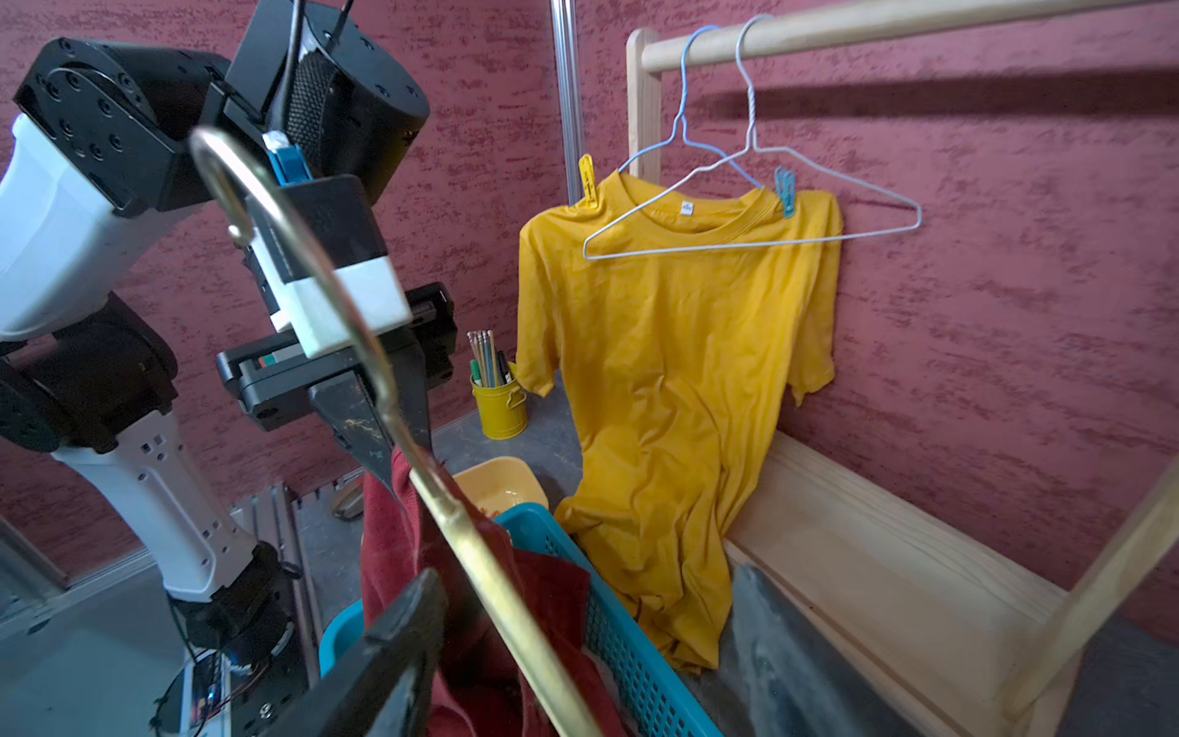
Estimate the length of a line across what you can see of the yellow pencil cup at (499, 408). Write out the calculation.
Actual span ≈ 8.8 cm
Edges: (478, 409), (525, 407)
Apparent span = √((525 − 478)² + (409 − 407)²) = 47 px
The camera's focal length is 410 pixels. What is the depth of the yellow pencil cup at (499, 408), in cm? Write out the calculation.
Distance = focal length × actual span / apparent span = 410 × 8.8 / 47 = 76.8 cm
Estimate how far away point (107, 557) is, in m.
0.640
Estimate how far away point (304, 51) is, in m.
0.184
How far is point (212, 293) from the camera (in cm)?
61.4
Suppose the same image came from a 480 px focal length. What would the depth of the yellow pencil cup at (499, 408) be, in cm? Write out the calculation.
Distance = focal length × actual span / apparent span = 480 × 8.8 / 47 = 89.9 cm
